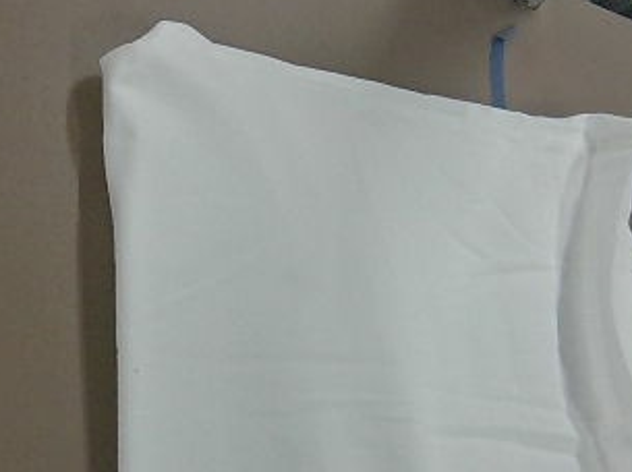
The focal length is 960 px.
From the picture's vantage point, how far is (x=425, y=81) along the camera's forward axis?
52.3 centimetres

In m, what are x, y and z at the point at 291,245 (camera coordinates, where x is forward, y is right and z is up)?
(0.433, -0.011, -0.004)

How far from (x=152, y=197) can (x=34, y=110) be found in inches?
2.38

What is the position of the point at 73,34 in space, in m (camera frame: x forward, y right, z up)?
(0.408, -0.104, 0.088)

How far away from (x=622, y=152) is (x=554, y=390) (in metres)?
0.151

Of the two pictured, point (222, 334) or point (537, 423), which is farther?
point (537, 423)

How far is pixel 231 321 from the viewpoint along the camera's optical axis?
15.77 inches

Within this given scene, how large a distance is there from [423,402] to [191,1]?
0.706 ft

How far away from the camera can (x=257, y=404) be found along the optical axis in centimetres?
39.4

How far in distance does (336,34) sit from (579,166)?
15.6 centimetres

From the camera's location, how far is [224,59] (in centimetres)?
44.7

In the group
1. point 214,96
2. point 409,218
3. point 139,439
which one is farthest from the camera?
point 409,218

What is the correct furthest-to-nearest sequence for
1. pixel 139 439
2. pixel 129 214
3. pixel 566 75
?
pixel 566 75
pixel 129 214
pixel 139 439

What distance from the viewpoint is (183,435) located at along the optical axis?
36.9 cm

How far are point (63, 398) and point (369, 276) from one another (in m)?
0.163

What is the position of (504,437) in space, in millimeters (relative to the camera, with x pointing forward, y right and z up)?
(465, 87, -94)

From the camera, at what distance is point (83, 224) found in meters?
0.379

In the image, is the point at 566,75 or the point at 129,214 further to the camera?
the point at 566,75

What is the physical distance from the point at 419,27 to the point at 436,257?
0.444 ft

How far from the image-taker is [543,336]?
0.504 metres

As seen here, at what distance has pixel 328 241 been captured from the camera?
446 mm

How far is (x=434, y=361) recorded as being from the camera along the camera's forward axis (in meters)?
0.457
